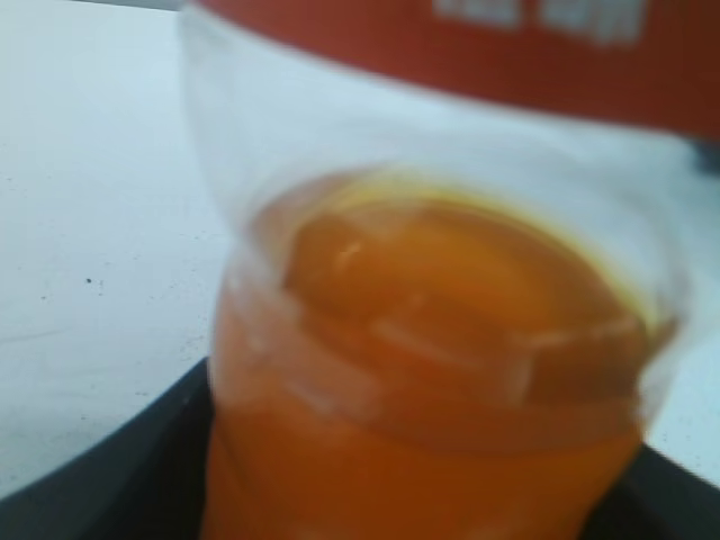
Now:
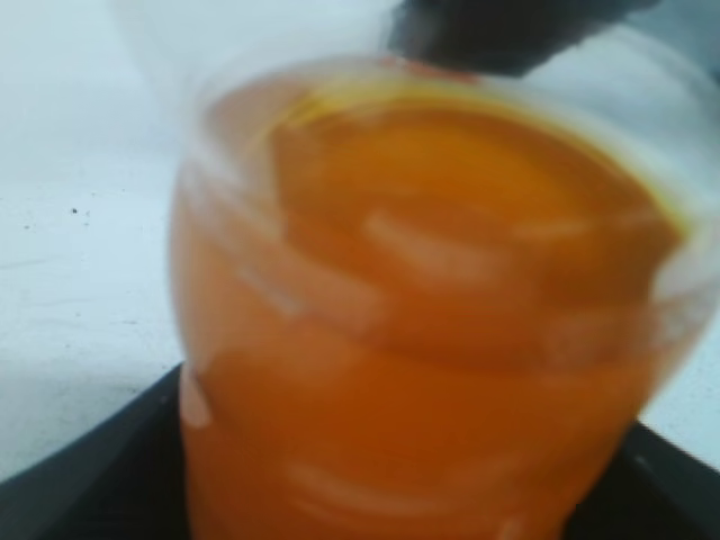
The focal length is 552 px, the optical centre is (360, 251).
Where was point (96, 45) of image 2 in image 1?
[109, 114]
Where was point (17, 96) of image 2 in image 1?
[34, 166]
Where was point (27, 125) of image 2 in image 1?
[44, 195]
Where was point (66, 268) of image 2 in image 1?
[81, 339]
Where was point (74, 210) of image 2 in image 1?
[89, 280]
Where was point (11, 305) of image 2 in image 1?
[29, 376]
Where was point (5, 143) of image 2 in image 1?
[22, 213]
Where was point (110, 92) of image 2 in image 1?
[123, 162]
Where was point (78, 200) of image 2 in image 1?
[91, 271]
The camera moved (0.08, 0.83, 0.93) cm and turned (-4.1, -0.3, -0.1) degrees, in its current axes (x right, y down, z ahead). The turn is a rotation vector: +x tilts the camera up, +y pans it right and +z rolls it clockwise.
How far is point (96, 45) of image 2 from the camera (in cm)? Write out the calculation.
Match in image 1: (109, 114)
Lens distortion: small
Corrected for the turn = (109, 114) rotated by (4.1, 0.3, 0.1) degrees = (108, 71)
Disparity in y = 71 - 45 = 26 px
Pixels from centre = 71 - 251 = -180 px
Depth = (focal length * move down - pixels from centre * move ahead) / disparity = (552 * 0.83 - (-180) * 0.93) / 26 = (458.16 - (-167.4)) / 26 = 625.56 / 26 = 24.1 cm
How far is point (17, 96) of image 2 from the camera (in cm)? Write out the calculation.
Match in image 1: (34, 166)
Lens distortion: small
Corrected for the turn = (34, 166) rotated by (4.1, 0.3, 0.1) degrees = (34, 125)
Disparity in y = 125 - 96 = 29 px
Pixels from centre = 125 - 251 = -126 px
Depth = (focal length * move down - pixels from centre * move ahead) / disparity = (552 * 0.83 - (-126) * 0.93) / 29 = (458.16 - (-117.18)) / 29 = 575.34 / 29 = 19.8 cm
